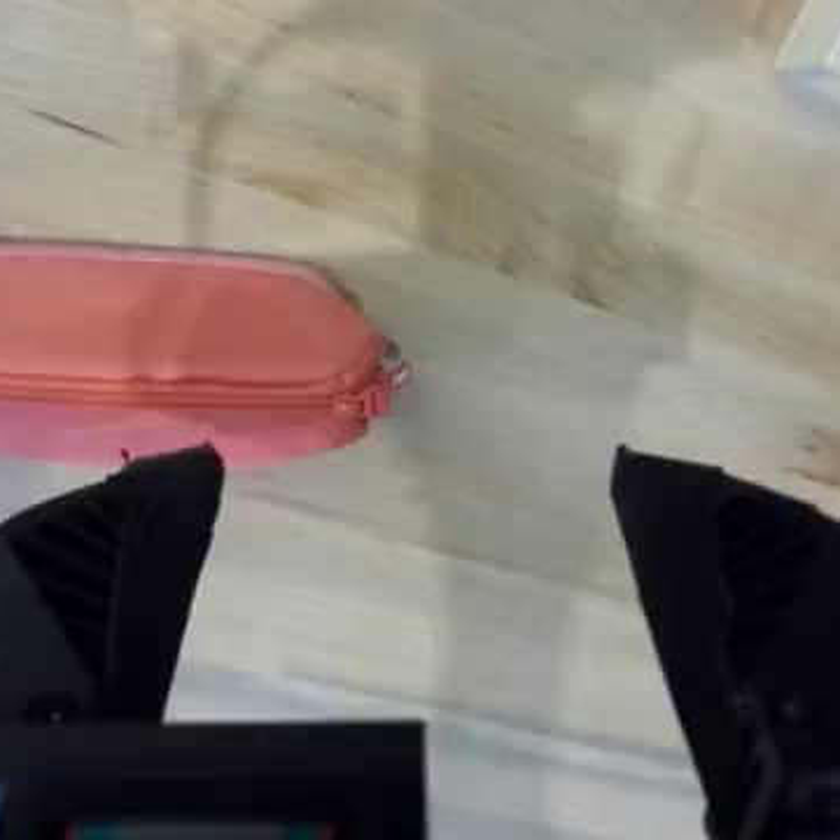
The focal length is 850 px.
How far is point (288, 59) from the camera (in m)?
0.34
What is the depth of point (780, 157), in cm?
36.5
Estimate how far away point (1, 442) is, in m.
0.32
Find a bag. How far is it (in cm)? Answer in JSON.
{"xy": [99, 353], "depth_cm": 28.7}
